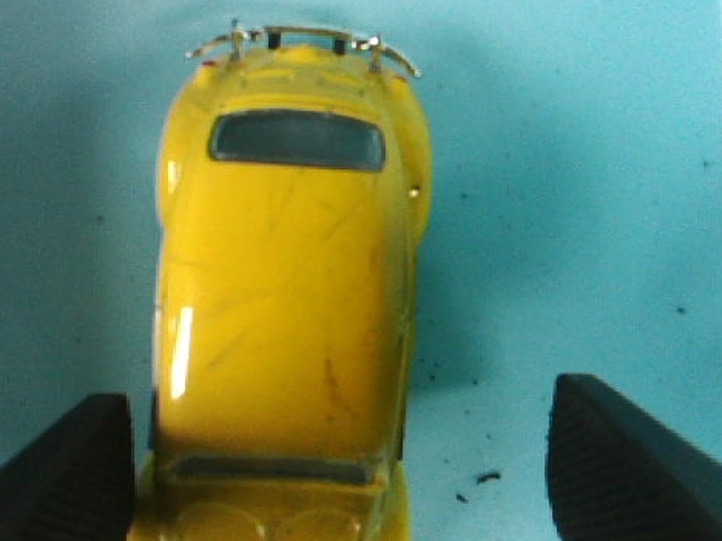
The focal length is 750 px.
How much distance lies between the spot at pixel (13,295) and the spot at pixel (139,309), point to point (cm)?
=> 2.4
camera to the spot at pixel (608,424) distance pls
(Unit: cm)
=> 9.5
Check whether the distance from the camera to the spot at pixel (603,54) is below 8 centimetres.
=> No.
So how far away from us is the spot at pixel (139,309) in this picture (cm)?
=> 14.9
